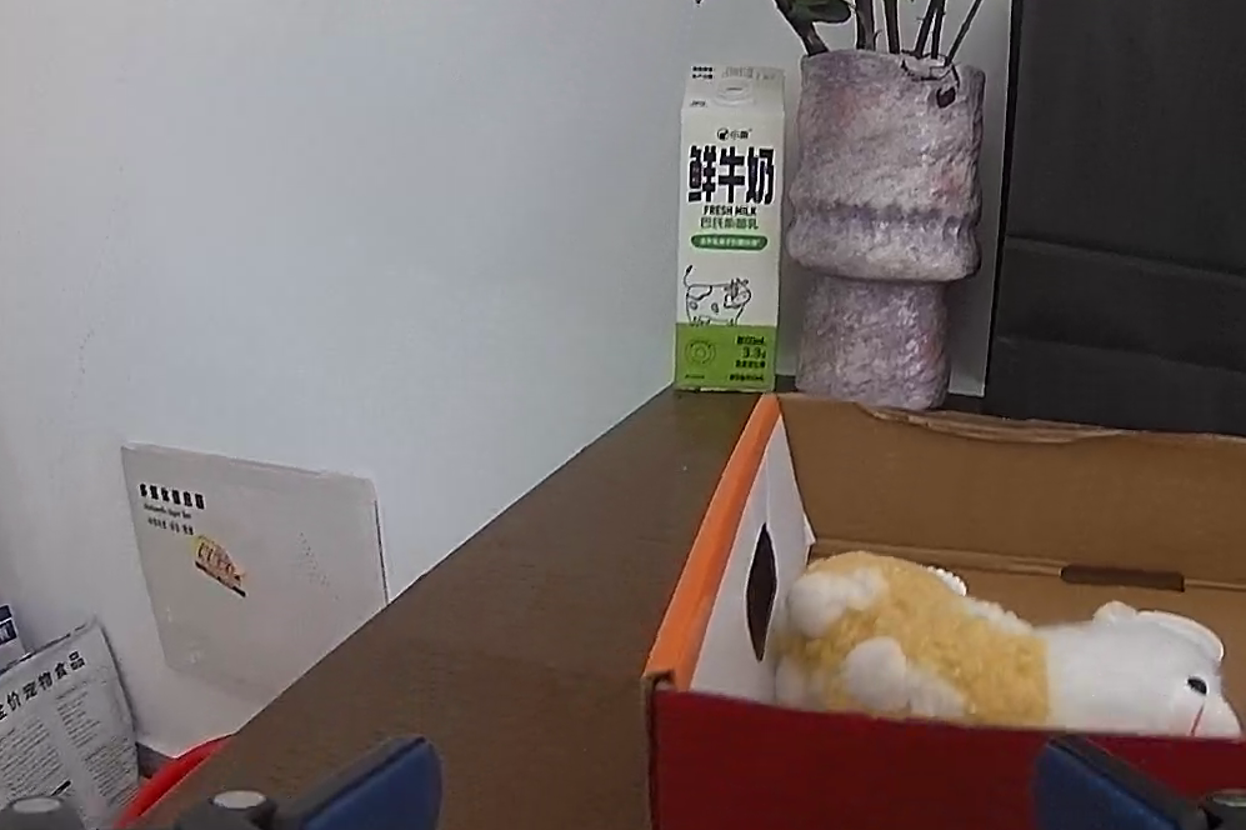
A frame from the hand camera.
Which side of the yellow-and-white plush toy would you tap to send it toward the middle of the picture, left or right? Right.
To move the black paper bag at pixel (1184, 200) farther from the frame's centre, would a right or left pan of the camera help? Left.
